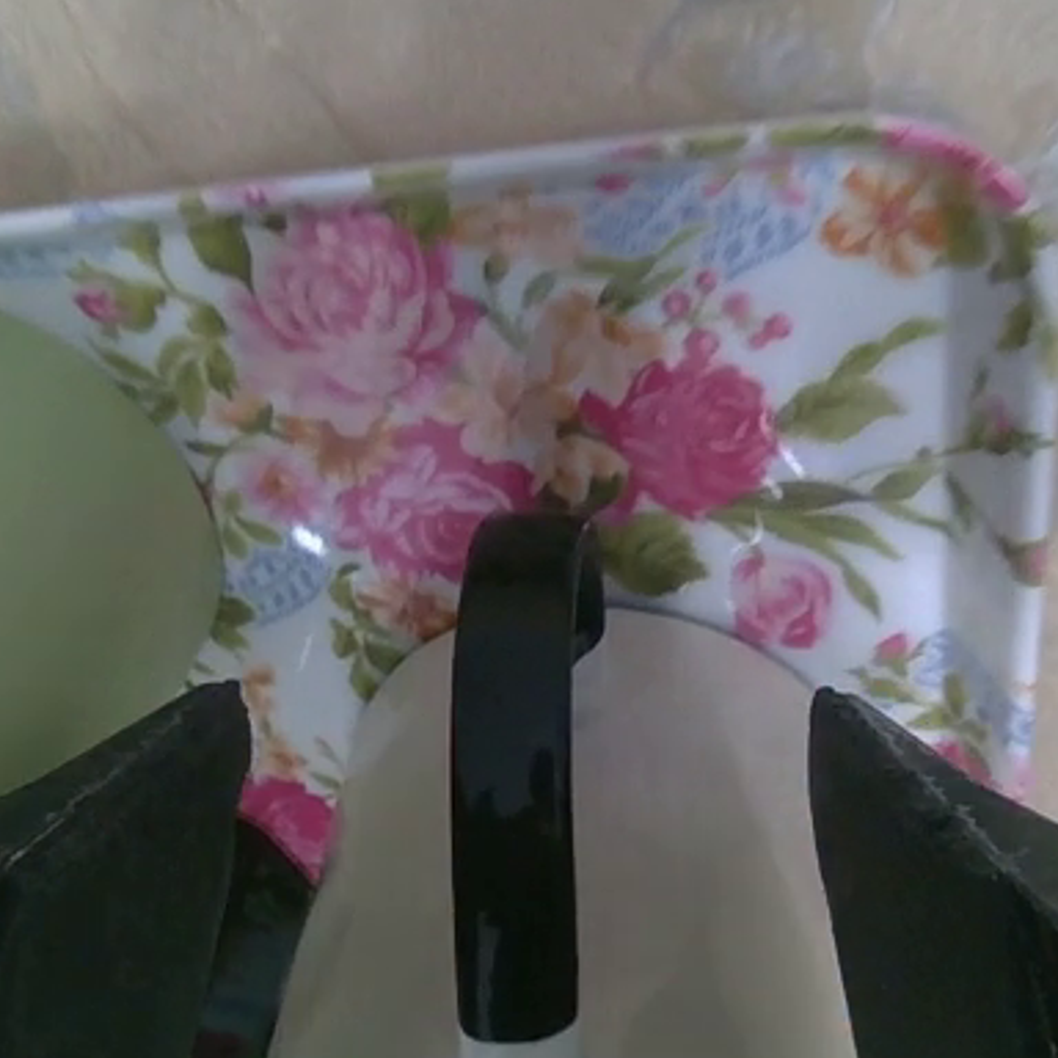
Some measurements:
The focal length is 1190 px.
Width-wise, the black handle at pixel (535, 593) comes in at 11 mm.
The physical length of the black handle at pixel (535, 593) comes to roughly 55 mm.
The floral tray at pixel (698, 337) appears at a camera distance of 156 mm.
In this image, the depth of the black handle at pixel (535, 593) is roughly 122 mm.
